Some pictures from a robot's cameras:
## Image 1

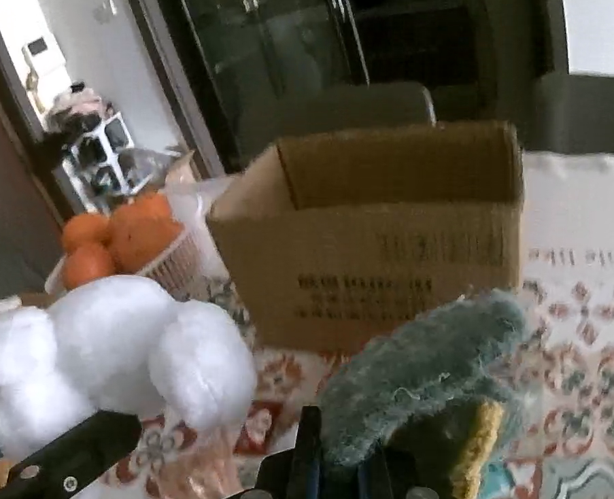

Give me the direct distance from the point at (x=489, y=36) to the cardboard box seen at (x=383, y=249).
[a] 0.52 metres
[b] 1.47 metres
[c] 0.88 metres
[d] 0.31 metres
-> b
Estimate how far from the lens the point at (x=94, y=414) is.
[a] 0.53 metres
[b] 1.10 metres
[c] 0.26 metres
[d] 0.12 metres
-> d
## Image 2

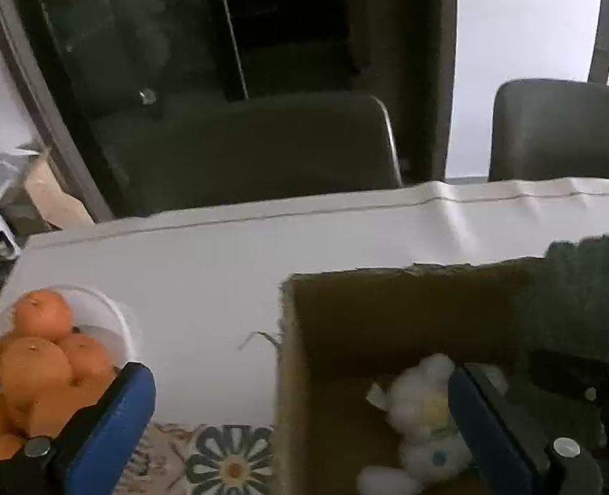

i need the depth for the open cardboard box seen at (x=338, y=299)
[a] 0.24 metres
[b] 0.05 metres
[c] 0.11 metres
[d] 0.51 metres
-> a
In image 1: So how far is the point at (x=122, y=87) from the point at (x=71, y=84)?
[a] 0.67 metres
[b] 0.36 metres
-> b
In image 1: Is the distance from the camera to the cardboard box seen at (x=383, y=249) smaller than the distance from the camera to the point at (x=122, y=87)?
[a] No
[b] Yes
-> b
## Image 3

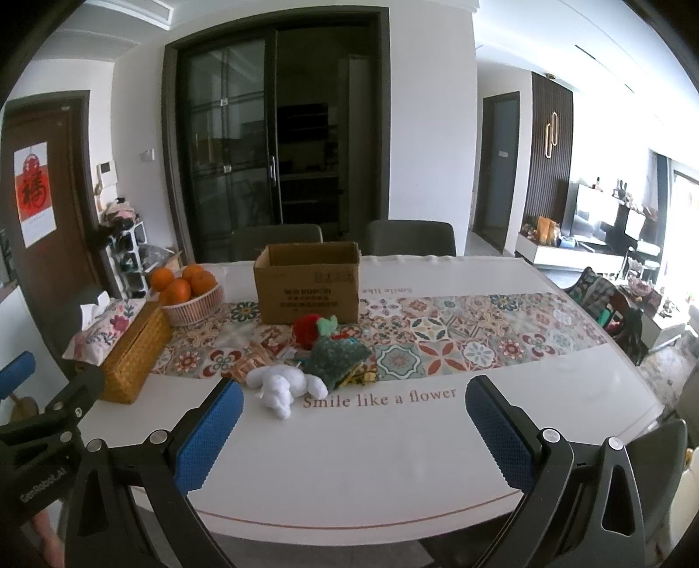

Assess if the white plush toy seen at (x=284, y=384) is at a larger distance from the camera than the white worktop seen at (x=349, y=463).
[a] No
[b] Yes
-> b
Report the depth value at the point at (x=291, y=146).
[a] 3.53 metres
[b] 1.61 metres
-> b
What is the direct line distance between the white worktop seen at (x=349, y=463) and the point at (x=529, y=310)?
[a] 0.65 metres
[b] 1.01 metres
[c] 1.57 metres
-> a
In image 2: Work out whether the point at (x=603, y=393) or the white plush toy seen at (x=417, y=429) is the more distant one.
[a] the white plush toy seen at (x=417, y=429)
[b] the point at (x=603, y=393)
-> a
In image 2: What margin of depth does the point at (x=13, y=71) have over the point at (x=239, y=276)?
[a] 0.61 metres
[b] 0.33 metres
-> a
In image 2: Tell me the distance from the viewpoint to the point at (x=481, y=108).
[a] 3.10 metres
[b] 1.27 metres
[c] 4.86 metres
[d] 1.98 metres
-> b
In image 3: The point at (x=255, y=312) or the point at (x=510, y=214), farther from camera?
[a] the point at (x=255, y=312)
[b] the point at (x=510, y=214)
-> b
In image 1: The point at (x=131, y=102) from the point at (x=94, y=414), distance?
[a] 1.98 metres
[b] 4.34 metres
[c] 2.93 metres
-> a
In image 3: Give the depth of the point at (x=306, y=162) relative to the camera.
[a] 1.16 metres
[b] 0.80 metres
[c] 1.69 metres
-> c
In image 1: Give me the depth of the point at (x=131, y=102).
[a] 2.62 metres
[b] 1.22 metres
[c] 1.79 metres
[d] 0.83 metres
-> c
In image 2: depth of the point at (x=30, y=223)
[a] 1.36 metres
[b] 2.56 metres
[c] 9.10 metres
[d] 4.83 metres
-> a
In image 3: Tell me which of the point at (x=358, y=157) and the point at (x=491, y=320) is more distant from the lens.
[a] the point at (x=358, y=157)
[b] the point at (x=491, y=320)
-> a
